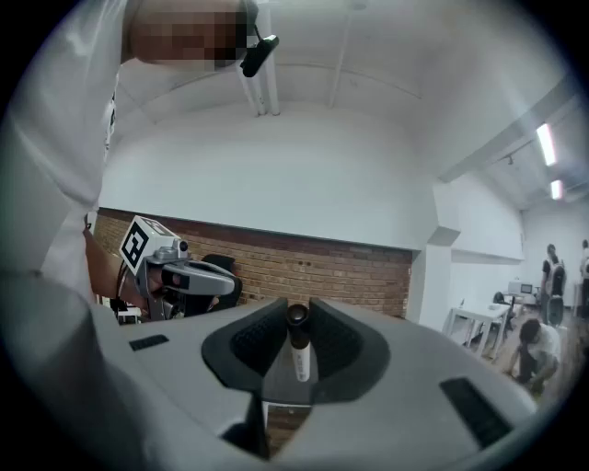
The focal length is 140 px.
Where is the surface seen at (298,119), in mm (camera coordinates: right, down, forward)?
(25, -1301, 1334)

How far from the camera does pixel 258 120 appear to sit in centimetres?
134.5

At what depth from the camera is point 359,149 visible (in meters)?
1.239

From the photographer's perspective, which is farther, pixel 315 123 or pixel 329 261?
pixel 315 123

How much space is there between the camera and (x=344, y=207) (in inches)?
44.37

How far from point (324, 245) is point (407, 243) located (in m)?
0.775

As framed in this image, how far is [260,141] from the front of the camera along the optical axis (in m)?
1.277

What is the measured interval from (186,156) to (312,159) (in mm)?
1483

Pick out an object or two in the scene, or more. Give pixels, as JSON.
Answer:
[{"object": "white marker", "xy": [296, 349]}]

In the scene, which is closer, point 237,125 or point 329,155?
point 329,155

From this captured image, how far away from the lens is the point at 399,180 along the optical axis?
3.859ft

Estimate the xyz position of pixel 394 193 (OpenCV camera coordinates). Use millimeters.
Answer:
(940, -375, 1151)

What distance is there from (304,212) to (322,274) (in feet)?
1.839

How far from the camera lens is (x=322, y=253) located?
1.203m

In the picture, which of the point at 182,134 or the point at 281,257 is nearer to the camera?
the point at 281,257

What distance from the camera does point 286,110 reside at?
137.0 centimetres

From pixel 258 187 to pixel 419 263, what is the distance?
1.671m

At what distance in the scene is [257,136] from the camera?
129.2cm
